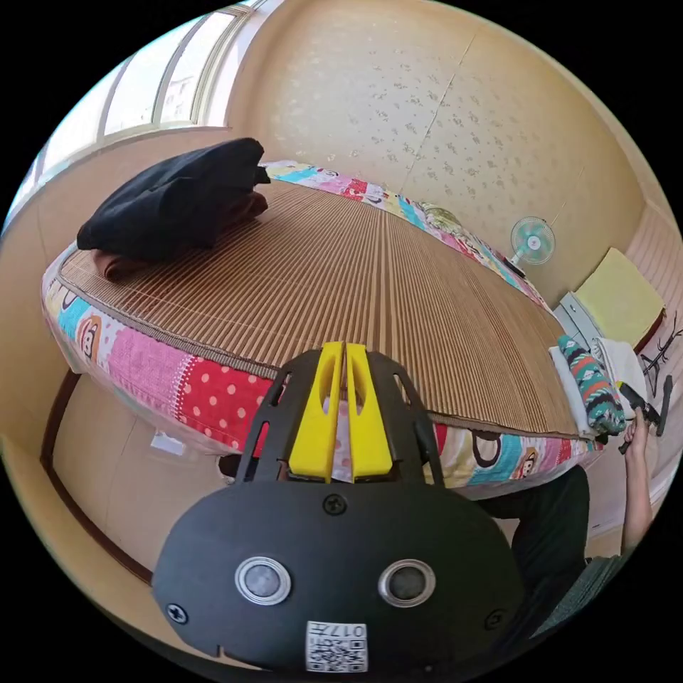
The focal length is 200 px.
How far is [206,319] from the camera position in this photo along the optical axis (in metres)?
0.241

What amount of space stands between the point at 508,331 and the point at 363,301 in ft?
1.705

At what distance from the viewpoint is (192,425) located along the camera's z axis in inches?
7.32

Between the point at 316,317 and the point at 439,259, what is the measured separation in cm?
62.4

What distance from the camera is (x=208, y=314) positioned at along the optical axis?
24.6 centimetres

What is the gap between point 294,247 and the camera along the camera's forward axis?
417mm

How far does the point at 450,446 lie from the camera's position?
24.4 centimetres

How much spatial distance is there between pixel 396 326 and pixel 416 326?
49mm

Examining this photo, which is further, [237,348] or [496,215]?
[496,215]

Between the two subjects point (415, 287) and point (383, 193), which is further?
point (383, 193)

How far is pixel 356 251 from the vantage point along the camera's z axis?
1.568ft

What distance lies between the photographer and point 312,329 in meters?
0.283

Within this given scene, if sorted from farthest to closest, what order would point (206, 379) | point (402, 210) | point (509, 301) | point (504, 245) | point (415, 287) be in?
point (504, 245)
point (402, 210)
point (509, 301)
point (415, 287)
point (206, 379)

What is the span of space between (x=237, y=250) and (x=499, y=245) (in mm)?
2324

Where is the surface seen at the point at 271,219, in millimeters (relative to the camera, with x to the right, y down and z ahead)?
(-216, -379, 494)

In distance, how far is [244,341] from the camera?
0.783 ft

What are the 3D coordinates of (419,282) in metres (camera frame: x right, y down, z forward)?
(0.190, -0.169, 0.477)

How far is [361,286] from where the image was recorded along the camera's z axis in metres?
0.383

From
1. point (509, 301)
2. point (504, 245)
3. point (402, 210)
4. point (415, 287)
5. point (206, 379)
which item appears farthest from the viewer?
point (504, 245)

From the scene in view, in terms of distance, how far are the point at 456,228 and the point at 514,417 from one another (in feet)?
4.922

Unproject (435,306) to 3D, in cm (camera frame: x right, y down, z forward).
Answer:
(21.0, -9.9, 43.2)

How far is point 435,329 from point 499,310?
17.97 inches
